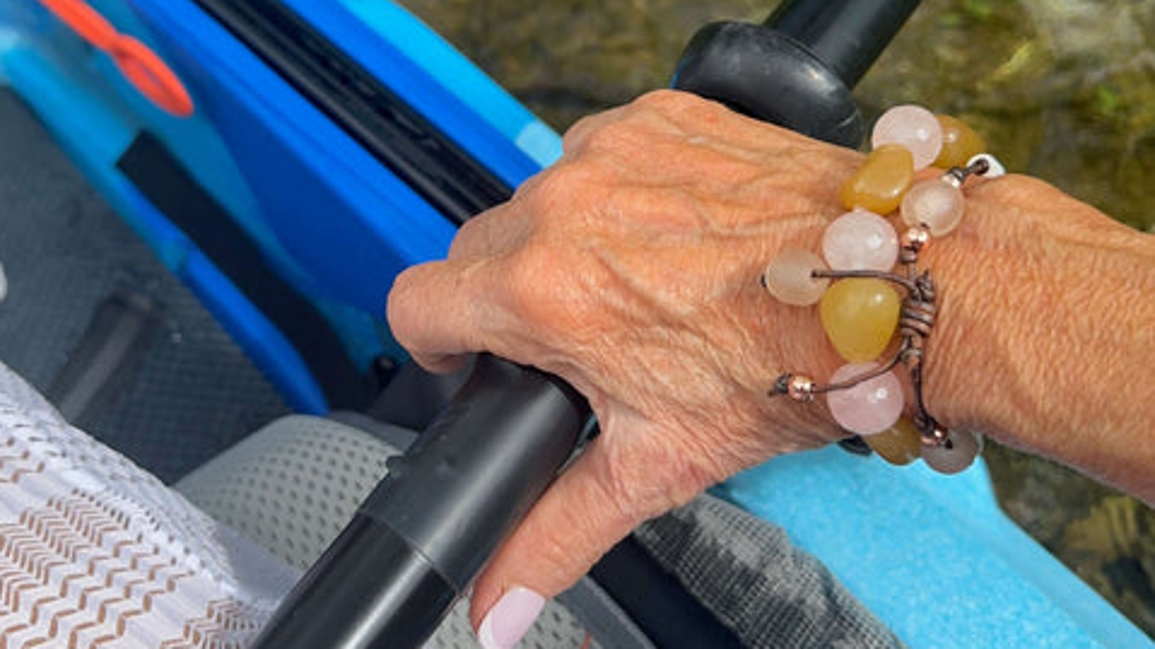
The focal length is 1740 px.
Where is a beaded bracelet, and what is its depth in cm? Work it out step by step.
Position in the image: (888, 285)
Opposite edges: (869, 445), (907, 107)
Apparent size = sqrt((907 - 869)^2 + (445 - 107)^2) = 340 px
Physical size ≈ 7.0 cm
Depth = focal length * physical size / apparent size = 1740 * 7.0 / 340 = 35.8 cm
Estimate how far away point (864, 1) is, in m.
0.422
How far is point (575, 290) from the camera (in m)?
0.379
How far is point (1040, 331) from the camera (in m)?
0.344
